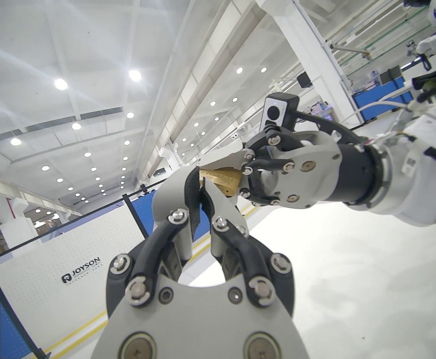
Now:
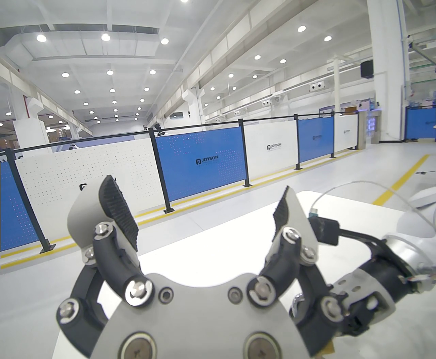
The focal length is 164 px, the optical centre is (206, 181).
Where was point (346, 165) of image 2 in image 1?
hidden
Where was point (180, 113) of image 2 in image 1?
[162, 169]
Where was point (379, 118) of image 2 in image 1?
[334, 113]
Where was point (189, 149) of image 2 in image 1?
hidden
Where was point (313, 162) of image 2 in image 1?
hidden
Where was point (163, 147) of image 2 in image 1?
[143, 208]
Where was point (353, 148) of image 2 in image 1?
hidden
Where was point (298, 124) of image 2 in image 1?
hidden
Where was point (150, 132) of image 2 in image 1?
[125, 199]
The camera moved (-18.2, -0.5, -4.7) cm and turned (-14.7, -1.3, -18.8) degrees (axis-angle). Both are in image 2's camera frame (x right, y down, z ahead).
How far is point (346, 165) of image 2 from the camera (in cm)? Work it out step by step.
Same point in image 1: hidden, so can't triangulate
Depth by eye: about 308.6 cm
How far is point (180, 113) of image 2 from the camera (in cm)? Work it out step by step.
Same point in image 1: (162, 169)
Lens distortion: small
Without the rotation = (162, 169) rotated by (14.7, 1.3, 18.8) degrees = (177, 112)
Shift in x = 177 - 180 = -3 px, too small to triangulate
Depth by eye: about 791.2 cm
